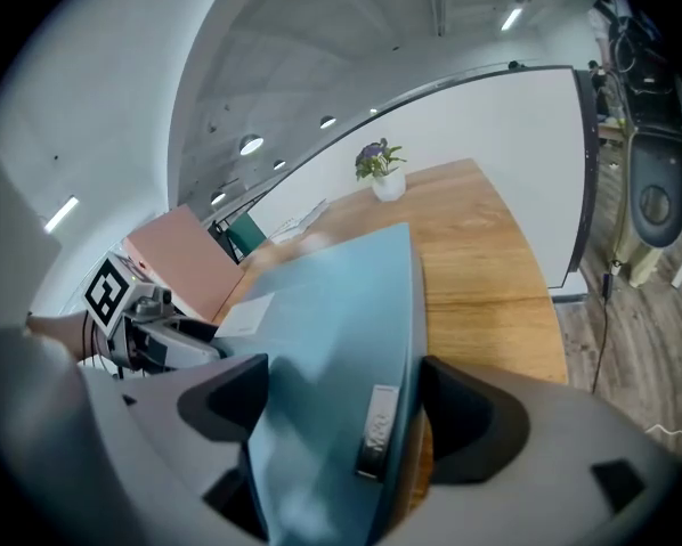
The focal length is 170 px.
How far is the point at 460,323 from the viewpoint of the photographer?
122 mm

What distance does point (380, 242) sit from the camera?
0.12m

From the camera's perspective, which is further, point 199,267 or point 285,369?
point 199,267

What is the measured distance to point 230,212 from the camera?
18.264 feet

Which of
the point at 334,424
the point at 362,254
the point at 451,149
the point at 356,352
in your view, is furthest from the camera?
the point at 451,149

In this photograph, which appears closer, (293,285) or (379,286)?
(379,286)

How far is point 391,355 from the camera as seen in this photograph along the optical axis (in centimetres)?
6.8

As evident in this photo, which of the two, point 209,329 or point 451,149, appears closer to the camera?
point 209,329

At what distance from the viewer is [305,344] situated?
9.6cm

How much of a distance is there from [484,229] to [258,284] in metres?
0.28

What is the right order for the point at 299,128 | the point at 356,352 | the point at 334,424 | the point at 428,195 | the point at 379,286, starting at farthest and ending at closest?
the point at 299,128
the point at 428,195
the point at 379,286
the point at 356,352
the point at 334,424

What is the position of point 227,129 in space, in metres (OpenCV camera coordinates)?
(-2.626, -3.306, 2.837)

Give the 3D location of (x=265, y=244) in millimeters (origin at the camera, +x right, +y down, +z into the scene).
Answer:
(-377, -141, 808)

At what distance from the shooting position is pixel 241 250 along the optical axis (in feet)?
5.68

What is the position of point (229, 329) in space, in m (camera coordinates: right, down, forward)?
(-0.103, 0.053, 0.140)

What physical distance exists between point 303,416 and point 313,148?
729.8 cm

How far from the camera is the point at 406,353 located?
65 millimetres

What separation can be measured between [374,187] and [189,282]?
0.56 metres

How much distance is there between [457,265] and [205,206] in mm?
6781

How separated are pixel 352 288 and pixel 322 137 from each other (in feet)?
22.91

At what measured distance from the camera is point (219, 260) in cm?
50.2

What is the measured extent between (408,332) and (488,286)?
120mm

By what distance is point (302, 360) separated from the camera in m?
0.09
